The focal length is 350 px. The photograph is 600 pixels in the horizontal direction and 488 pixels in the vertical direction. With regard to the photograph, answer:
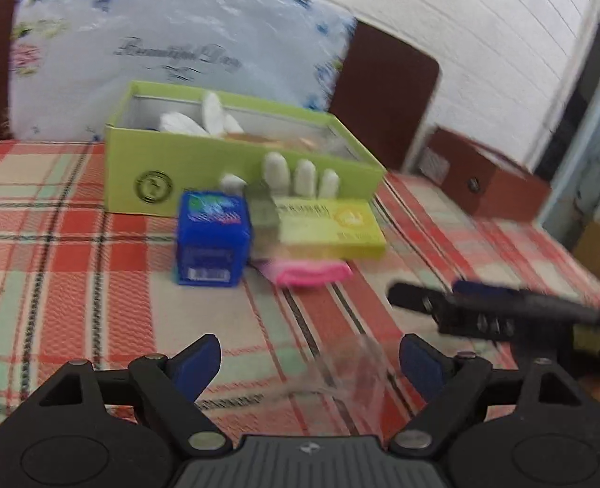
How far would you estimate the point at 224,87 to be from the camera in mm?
444

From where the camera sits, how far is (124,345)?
0.200m

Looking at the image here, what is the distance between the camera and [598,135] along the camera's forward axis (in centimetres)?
90.3

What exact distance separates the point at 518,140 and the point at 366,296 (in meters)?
0.779

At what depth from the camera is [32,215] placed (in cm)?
25.4

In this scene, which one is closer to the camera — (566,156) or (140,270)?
(140,270)

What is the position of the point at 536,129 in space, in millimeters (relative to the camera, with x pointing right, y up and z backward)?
(666, 330, -786)

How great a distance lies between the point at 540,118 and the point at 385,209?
2.268 ft

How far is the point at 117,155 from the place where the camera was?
260 millimetres

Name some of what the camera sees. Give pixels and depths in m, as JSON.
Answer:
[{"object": "yellow carton", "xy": [328, 228], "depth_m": 0.301}, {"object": "red plaid worktop", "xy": [55, 236], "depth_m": 0.248}, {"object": "blue box", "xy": [211, 245], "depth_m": 0.240}, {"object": "pink cloth", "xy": [314, 272], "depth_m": 0.268}, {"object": "green box", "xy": [202, 169], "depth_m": 0.295}]

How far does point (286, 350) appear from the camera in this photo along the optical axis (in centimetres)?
24.0

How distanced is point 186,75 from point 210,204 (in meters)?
0.265

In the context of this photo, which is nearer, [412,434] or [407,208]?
[412,434]

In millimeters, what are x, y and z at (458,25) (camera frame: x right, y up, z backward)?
(295, 417, -519)

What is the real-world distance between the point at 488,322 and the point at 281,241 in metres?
0.167

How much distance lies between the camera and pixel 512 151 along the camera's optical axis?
31.55 inches

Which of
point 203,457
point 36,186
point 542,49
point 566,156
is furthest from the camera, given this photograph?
point 566,156

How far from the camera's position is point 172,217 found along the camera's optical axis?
31.8cm
